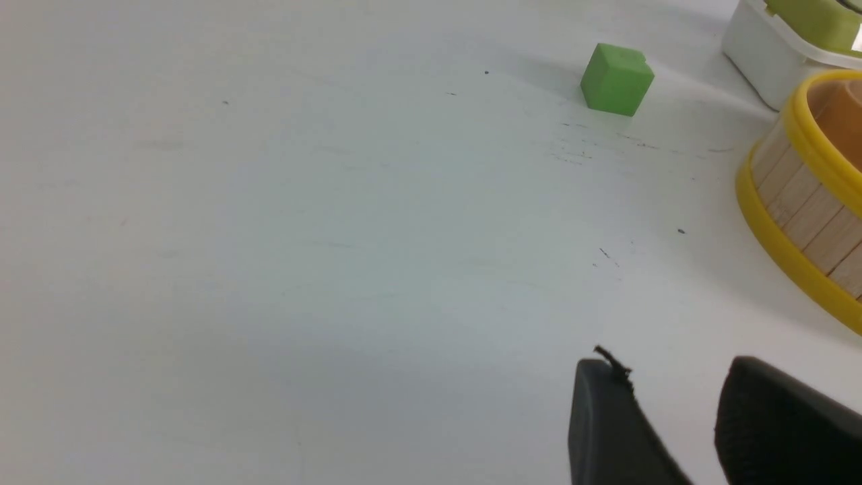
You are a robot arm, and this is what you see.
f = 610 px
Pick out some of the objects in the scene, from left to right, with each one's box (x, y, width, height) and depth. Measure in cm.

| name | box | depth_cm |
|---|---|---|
| green cube | [581, 43, 73, 74] | 40.4 |
| yellow-rimmed wooden basket | [736, 70, 126, 264] | 33.0 |

